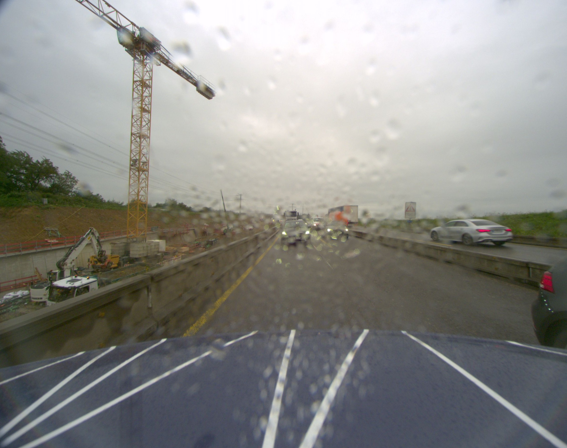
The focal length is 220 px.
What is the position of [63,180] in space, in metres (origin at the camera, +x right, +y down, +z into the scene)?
(-52.25, -10.47, 54.21)

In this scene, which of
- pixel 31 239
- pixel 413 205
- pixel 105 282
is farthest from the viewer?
pixel 31 239

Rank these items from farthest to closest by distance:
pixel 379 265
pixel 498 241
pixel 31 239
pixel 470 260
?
pixel 31 239 > pixel 498 241 > pixel 379 265 > pixel 470 260

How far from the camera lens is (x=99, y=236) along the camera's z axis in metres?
23.3

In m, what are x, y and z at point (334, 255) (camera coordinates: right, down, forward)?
(2.42, 1.45, 9.94)

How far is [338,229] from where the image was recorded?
16.6m

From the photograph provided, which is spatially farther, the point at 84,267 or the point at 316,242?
the point at 84,267

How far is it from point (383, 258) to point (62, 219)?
54.2m

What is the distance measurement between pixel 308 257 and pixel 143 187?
3332 centimetres

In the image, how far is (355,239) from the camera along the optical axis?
16.6 m

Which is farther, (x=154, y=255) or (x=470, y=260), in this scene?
(x=154, y=255)

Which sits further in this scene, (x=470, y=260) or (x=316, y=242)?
(x=316, y=242)

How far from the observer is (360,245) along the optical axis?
13.0 metres

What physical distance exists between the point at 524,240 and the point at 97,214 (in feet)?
211

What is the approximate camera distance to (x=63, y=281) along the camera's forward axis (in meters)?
17.5

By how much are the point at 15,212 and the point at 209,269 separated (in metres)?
54.5

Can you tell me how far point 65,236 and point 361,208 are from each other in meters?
48.8

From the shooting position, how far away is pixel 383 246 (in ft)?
40.2

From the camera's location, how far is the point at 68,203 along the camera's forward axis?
4673 centimetres

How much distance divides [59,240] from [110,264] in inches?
771

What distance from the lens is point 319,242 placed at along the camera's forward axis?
1472 centimetres

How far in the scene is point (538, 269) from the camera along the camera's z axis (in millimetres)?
2032

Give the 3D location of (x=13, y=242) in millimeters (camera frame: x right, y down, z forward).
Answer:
(-35544, 2360, 30525)
